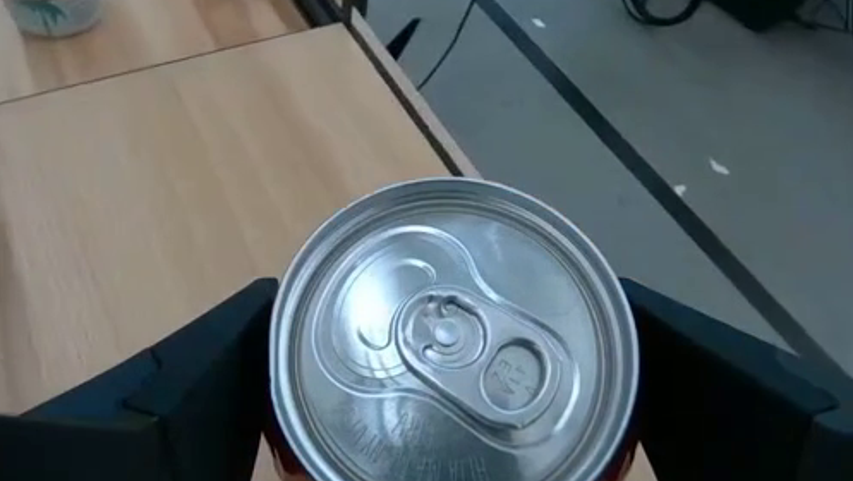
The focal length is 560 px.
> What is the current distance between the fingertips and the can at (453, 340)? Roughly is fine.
About 3cm
